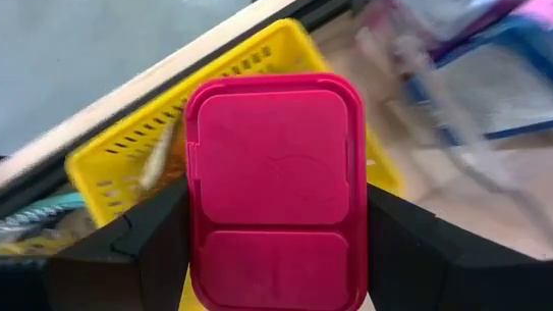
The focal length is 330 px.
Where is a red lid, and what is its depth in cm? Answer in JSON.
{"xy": [275, 125], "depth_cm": 8.4}
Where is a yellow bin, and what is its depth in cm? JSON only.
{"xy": [278, 51], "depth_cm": 20.2}
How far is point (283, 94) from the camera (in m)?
0.08
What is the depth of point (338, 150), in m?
0.08
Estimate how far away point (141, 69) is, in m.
1.12
